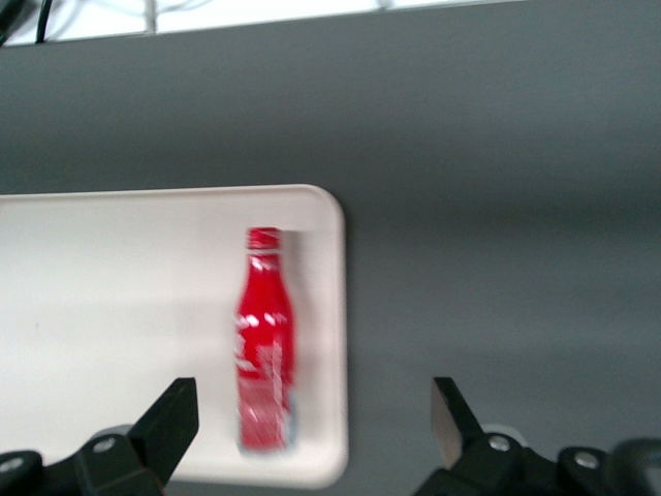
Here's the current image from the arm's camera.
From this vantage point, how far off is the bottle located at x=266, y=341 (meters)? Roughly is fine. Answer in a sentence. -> The range from the camera to the bottle located at x=266, y=341 is 0.33 meters.
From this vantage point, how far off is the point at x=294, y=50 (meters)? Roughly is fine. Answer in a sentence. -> The range from the camera to the point at x=294, y=50 is 0.37 meters.
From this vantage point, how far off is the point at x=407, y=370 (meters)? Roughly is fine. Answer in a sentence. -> The range from the camera to the point at x=407, y=370 is 0.36 meters.
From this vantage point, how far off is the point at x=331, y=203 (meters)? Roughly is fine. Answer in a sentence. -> The range from the camera to the point at x=331, y=203 is 0.36 meters.
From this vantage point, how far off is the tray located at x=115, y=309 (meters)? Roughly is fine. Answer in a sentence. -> The range from the camera to the tray located at x=115, y=309 is 0.38 meters.
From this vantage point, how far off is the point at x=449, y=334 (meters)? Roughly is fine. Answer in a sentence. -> The range from the camera to the point at x=449, y=334 is 0.35 meters.
